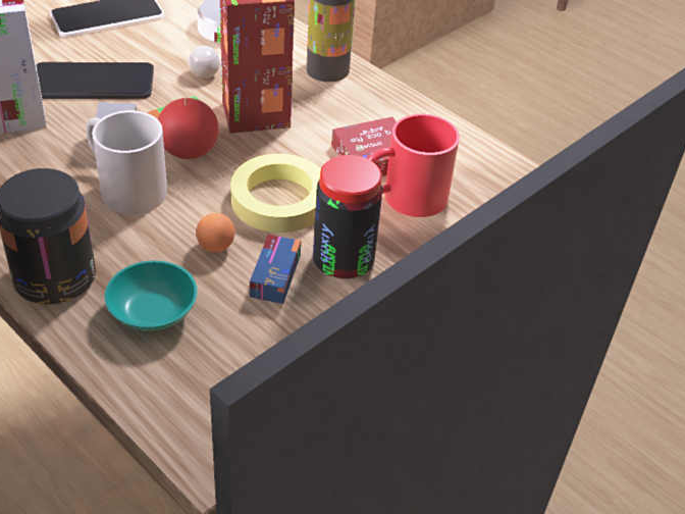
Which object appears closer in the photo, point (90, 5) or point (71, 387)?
point (71, 387)

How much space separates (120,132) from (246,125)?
0.572 ft

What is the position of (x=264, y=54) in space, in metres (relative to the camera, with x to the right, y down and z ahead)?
(-0.093, -0.240, 1.155)

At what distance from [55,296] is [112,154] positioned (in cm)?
16.9

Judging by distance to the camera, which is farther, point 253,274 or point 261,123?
point 261,123

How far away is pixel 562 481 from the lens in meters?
1.742

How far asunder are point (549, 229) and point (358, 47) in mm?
1776

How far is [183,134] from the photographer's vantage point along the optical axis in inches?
44.69

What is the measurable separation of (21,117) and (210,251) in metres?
0.329

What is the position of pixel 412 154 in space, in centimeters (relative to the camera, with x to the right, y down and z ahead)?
(7.6, -11.2, 107.3)

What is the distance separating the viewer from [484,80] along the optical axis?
2.637 meters

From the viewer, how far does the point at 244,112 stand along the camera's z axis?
3.959 ft

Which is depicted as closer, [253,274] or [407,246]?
[253,274]

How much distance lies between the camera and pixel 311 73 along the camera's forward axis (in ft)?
4.334

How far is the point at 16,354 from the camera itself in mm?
1866

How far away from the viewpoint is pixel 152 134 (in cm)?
110.8

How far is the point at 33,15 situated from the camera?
1397 mm
